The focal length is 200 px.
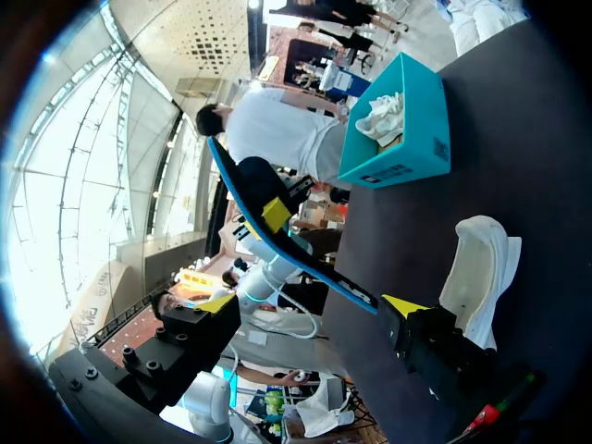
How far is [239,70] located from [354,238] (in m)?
6.526

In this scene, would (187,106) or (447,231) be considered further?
(187,106)

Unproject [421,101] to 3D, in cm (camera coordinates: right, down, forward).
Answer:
(23.8, -26.9, 30.0)

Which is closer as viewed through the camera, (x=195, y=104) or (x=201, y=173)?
(x=195, y=104)

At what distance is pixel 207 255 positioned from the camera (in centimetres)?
681.0

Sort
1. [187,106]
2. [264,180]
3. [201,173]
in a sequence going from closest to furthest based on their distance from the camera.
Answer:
1. [264,180]
2. [187,106]
3. [201,173]

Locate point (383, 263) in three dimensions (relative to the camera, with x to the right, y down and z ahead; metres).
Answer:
(0.215, 0.104, 0.533)

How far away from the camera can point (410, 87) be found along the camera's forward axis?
29.3cm

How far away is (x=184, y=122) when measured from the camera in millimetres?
4591

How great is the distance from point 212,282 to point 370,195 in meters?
4.825

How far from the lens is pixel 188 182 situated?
18.137 ft

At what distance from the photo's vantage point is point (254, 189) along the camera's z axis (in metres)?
0.272

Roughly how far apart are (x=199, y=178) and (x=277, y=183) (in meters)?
7.030

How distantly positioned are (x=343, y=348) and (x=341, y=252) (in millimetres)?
416

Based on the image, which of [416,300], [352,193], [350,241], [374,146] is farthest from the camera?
[352,193]

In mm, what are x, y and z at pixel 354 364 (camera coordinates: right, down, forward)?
(148, 451, 511)

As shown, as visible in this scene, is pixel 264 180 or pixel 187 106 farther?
pixel 187 106

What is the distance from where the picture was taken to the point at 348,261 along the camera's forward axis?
780 millimetres

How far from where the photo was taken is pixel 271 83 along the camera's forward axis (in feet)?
15.438

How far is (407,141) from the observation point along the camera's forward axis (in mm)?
294

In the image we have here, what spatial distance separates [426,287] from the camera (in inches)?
13.53

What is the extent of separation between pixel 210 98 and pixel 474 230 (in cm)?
672.4

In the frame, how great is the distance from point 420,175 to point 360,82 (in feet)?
9.748
